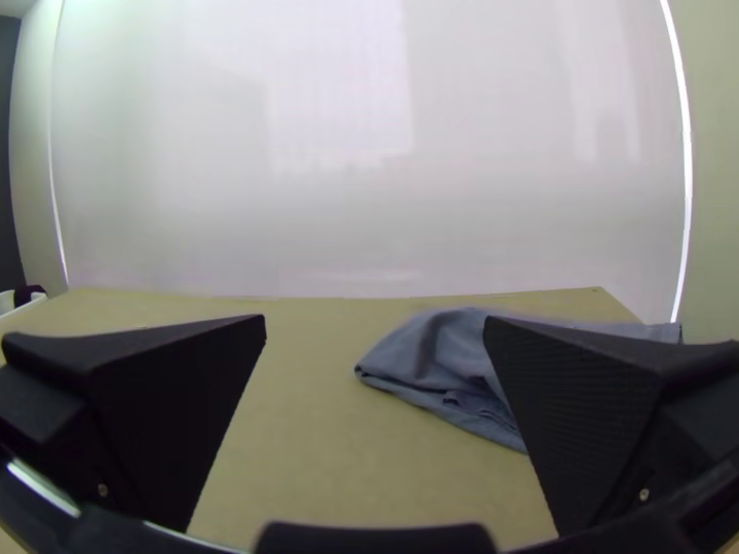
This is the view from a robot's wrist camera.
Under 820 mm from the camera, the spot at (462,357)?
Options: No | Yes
Yes
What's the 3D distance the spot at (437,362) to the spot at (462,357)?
25 mm.
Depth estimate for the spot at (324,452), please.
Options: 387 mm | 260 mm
260 mm
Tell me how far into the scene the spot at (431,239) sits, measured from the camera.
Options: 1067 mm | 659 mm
659 mm
